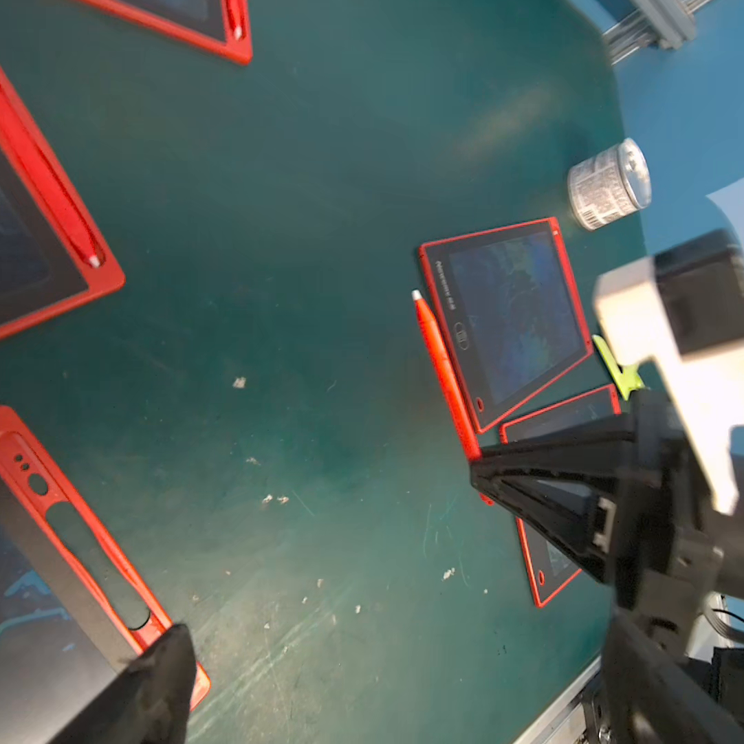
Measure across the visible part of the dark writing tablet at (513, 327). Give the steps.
Physical span ≈ 14.0 cm
Edge pixels: (487, 232), (533, 395)
Apparent span = sqrt((533 - 487)^2 + (395 - 232)^2) = 169 px
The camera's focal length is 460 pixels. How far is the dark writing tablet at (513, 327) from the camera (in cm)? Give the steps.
Distance from the camera = focal length * physical span / apparent span = 460 * 14.0 / 169 = 38.1 cm
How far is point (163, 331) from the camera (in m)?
0.216
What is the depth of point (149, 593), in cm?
19.7
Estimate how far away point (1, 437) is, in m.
0.172
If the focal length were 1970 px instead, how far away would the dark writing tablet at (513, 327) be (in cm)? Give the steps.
Distance from the camera = focal length * physical span / apparent span = 1970 * 14.0 / 169 = 163.2 cm
